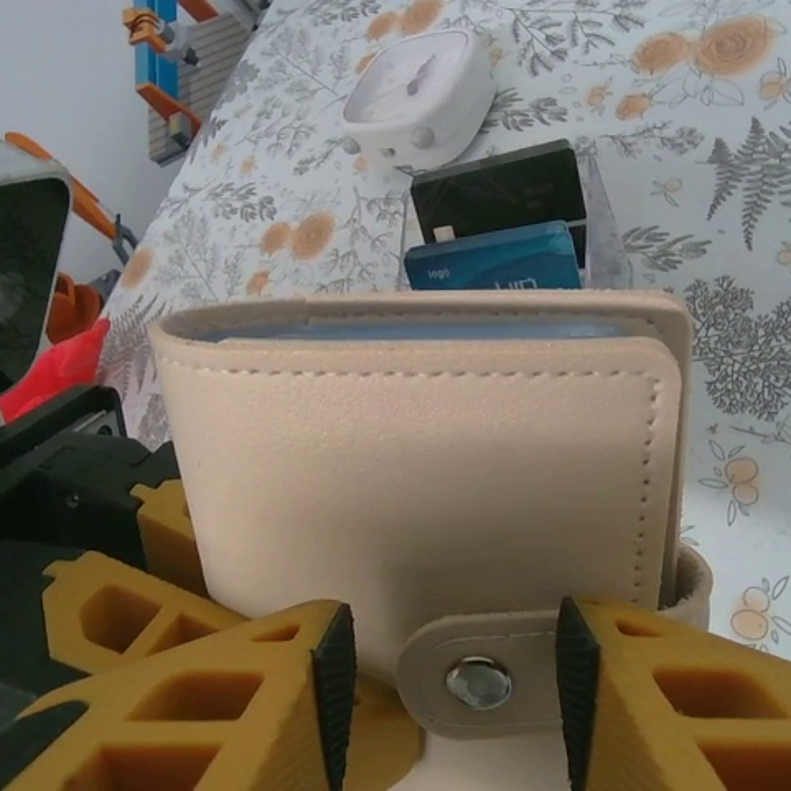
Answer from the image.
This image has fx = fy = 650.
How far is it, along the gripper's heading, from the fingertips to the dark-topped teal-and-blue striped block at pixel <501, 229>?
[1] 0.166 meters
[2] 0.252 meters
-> 2
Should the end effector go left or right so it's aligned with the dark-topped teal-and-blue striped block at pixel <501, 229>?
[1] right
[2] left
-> 1
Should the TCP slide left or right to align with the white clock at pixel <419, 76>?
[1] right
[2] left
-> 2
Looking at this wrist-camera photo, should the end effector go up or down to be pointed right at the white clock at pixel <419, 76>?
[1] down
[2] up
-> 2
